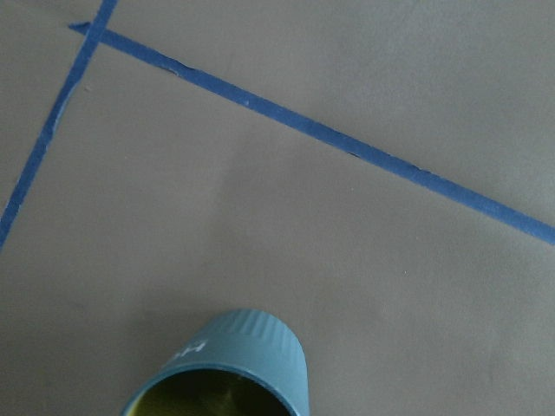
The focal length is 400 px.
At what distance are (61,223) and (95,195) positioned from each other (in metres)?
0.033

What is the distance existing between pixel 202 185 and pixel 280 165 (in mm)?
57

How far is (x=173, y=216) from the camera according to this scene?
283 mm

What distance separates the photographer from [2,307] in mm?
290

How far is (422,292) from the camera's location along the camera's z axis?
0.892ft

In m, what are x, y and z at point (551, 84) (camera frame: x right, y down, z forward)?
(0.186, -0.083, 0.270)

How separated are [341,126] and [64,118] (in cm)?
19.9

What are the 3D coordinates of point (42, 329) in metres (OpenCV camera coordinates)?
(-0.169, 0.089, 0.288)

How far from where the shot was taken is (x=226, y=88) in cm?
28.2

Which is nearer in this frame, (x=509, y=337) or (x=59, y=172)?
(x=509, y=337)

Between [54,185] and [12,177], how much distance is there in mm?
33

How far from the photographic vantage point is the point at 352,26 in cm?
28.0

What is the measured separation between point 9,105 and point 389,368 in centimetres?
33.2

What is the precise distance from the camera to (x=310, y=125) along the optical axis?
277 millimetres

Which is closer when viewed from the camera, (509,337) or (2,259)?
(509,337)

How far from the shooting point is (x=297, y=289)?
10.91 inches

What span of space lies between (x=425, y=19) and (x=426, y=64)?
0.032 m

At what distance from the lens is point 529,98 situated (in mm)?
271

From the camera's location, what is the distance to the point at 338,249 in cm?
27.6

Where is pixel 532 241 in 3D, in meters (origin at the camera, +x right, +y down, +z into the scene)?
(0.171, 0.023, 0.268)
